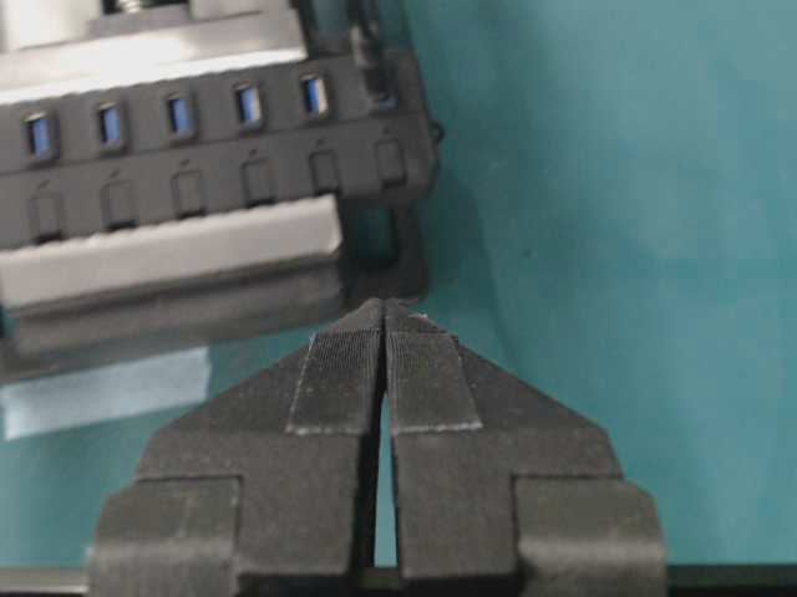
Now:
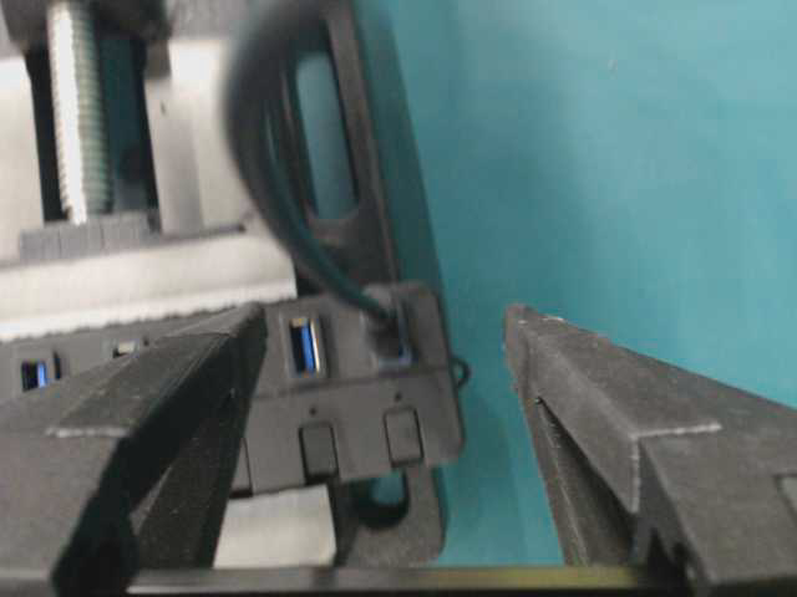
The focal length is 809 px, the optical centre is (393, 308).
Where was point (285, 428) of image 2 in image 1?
[298, 155]
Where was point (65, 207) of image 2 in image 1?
[119, 3]
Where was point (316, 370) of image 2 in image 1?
[321, 112]
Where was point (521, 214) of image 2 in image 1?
[485, 35]
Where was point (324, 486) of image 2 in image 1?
[331, 196]
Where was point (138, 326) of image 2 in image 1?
[182, 81]
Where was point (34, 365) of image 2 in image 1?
[105, 110]
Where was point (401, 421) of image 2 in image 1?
[389, 149]
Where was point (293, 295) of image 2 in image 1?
[304, 56]
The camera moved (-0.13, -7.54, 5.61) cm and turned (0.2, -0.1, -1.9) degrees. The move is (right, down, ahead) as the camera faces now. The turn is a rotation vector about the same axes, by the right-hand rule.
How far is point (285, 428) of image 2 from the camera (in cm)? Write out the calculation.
Same point in image 1: (298, 155)
Lens distortion: small
Corrected for the turn = (298, 155) rotated by (-0.2, 0.1, 1.9) degrees = (305, 155)
Disparity in y = 155 - 428 = -273 px
Pixels from centre = 155 - 308 = -153 px
Depth = (focal length × move down - pixels from centre × move ahead) / disparity = (809 × (-7.54) - (-153) × 5.61) / (-273) = (-6099.86 - (-858.33)) / (-273) = -5241.53 / (-273) = 19.2 cm
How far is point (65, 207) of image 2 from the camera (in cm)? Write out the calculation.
Same point in image 1: (119, 3)
Lens distortion: small
Corrected for the turn = (119, 3) rotated by (-0.2, 0.1, 1.9) degrees = (131, -2)
Disparity in y = -2 - 207 = -209 px
Pixels from centre = -2 - 308 = -310 px
Depth = (focal length × move down - pixels from centre × move ahead) / disparity = (809 × (-7.54) - (-310) × 5.61) / (-209) = (-6099.86 - (-1739.1)) / (-209) = -4360.76 / (-209) = 20.9 cm
